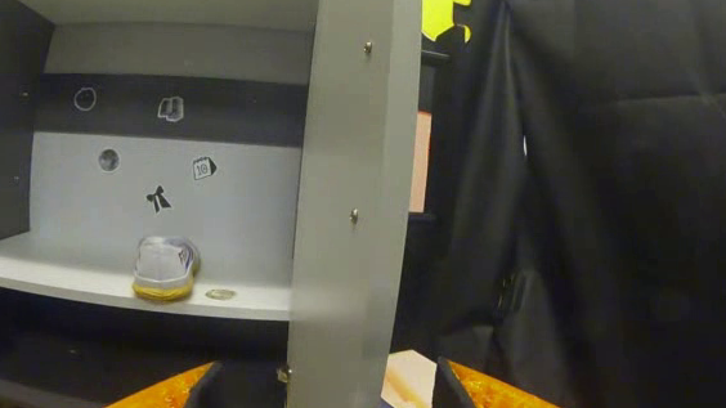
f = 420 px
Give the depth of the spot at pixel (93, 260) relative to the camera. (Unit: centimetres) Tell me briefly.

50.8 cm.

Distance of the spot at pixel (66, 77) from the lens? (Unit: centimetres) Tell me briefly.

Depth: 55.7 cm.

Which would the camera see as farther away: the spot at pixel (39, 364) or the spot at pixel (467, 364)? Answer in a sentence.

The spot at pixel (467, 364) is further.

